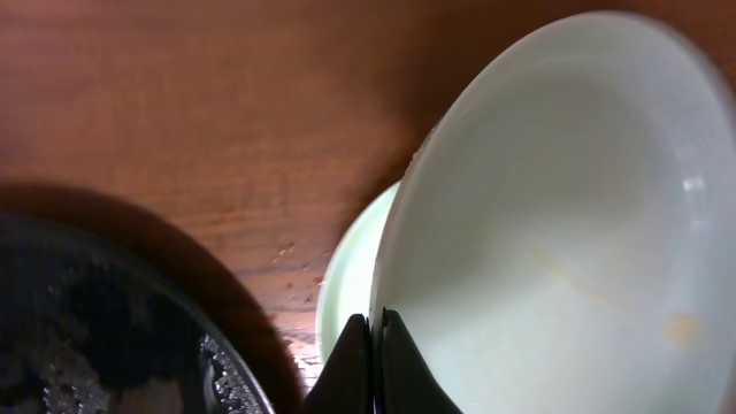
The mint plate @ (359, 259) to point (52, 131), how far? Roughly 8.2 inches.
Camera-to-point (704, 343) range? It's 5.2 inches away.
How far is the tray @ (127, 344) from where the picture was taken? The camera is 9.1 inches from the tray @ (127, 344).
Where along the depth axis is the mint plate @ (359, 259), counting from the camera? The depth is 8.0 inches.
How far is point (79, 282) from where the picture was taken? 9.1 inches or so.
